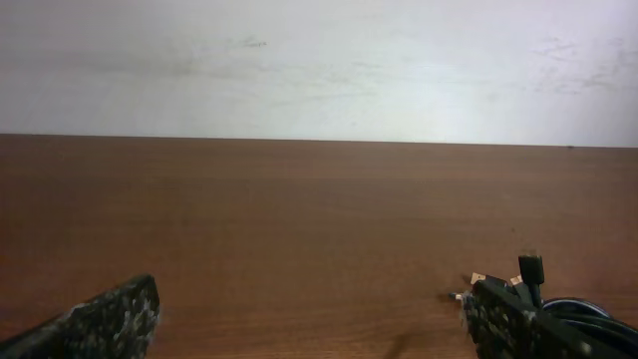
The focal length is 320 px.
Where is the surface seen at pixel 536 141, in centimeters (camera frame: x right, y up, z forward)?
(45.5, 8.1, 67.3)

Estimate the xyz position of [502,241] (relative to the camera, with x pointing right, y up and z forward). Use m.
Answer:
(0.224, -0.076, 0.394)

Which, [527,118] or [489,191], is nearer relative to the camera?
[489,191]

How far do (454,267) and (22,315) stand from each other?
0.40 meters

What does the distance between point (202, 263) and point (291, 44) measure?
38.7cm

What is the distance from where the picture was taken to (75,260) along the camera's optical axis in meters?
0.33

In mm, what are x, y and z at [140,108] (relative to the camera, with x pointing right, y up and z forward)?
(-323, 129, 579)

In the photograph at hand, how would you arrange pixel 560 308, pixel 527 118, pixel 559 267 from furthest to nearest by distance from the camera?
1. pixel 527 118
2. pixel 559 267
3. pixel 560 308

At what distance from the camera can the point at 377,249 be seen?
370mm

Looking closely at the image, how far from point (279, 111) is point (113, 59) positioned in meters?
0.29

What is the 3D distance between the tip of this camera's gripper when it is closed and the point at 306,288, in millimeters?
231

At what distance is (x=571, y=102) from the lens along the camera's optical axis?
636mm

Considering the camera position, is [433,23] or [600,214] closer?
[600,214]

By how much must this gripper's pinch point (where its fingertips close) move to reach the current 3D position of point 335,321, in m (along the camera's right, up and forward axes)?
(0.015, -0.091, 0.189)

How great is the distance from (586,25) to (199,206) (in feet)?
2.34

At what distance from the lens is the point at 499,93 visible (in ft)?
2.02

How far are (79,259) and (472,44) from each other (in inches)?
25.66

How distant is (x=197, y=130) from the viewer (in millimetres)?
608

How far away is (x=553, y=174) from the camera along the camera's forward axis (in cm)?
56.5

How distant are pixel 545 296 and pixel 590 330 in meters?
0.06

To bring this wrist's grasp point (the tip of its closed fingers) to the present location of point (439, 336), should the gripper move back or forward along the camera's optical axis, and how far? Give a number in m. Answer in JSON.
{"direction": "forward", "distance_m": 0.182}

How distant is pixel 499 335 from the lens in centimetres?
8.2

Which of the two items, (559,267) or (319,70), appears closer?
(559,267)

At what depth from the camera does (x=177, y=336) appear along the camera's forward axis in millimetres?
263

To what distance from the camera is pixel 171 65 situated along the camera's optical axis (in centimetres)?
54.8

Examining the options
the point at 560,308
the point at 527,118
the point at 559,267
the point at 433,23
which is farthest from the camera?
the point at 527,118

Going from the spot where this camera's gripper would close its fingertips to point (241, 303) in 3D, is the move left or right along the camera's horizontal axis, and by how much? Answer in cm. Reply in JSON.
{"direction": "left", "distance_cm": 7.0}
